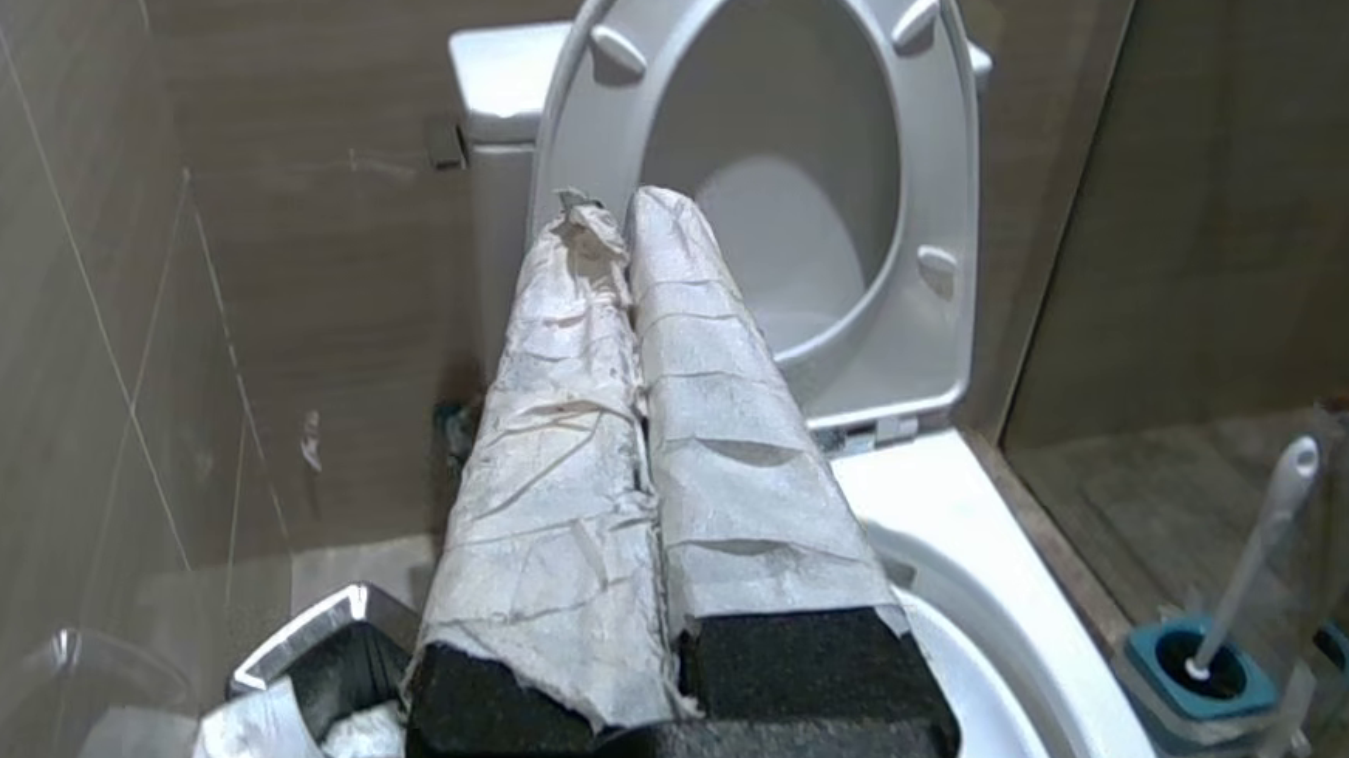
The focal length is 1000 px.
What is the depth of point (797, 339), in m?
0.85
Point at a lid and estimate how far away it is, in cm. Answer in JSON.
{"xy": [772, 13], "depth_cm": 69.4}
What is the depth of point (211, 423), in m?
1.02
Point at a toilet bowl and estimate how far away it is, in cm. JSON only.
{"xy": [758, 75], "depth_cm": 72.8}
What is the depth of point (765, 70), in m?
0.73
